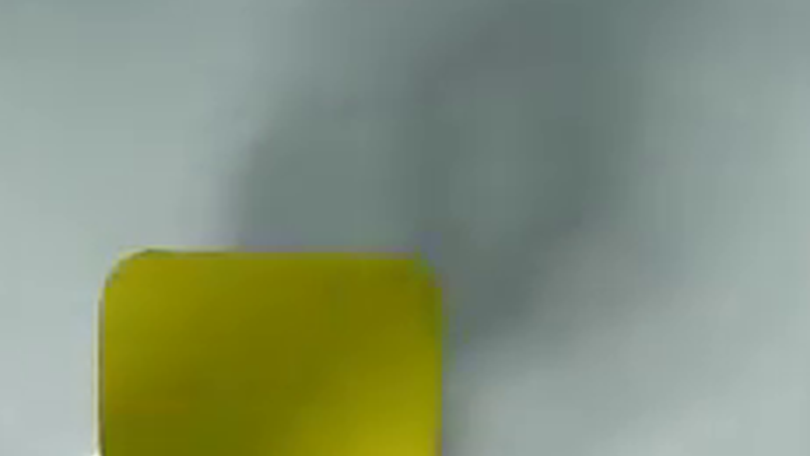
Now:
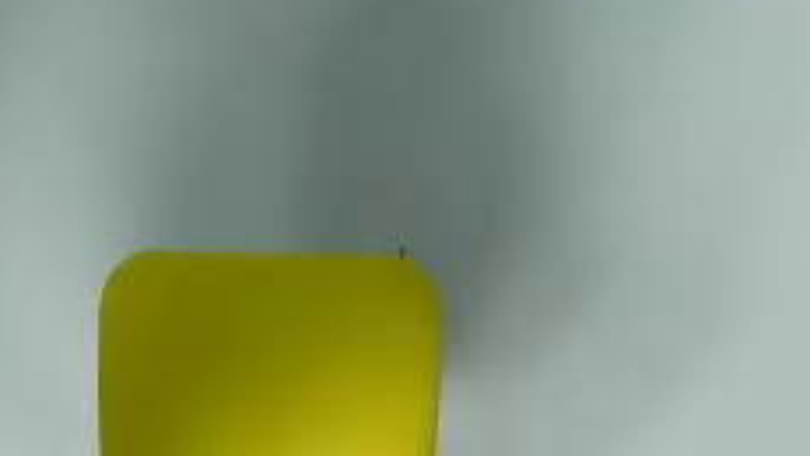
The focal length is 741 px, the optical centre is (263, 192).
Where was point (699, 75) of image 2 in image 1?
[279, 74]
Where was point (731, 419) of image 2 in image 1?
hidden
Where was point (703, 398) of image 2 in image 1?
hidden
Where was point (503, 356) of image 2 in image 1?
out of view
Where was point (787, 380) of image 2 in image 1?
hidden
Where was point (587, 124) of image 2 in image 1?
[133, 90]
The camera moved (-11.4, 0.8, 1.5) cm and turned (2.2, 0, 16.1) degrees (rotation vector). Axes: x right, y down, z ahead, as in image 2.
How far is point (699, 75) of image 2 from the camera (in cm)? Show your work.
Match in image 1: (279, 74)
Lens distortion: too large to triangulate
Estimated depth: about 16.4 cm
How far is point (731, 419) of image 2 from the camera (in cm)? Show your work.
Match in image 1: hidden, so can't triangulate
Estimated depth: about 15.5 cm
